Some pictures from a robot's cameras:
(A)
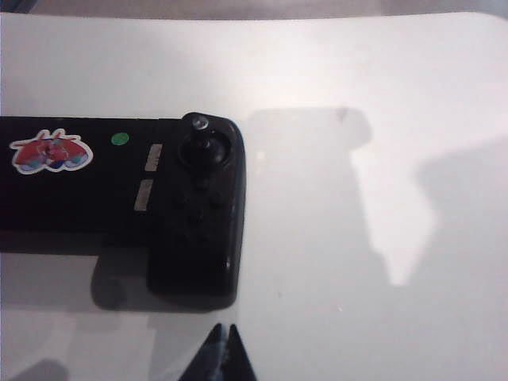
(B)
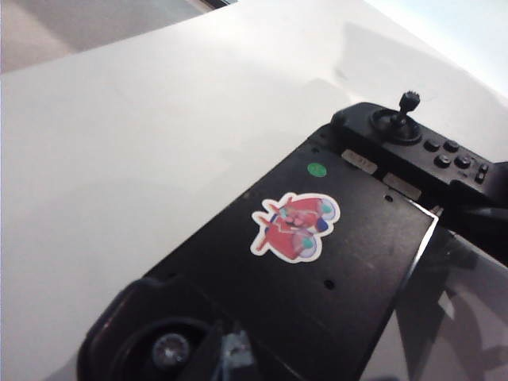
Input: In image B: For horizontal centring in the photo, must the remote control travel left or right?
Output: left
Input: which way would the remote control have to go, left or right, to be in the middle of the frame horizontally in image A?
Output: right
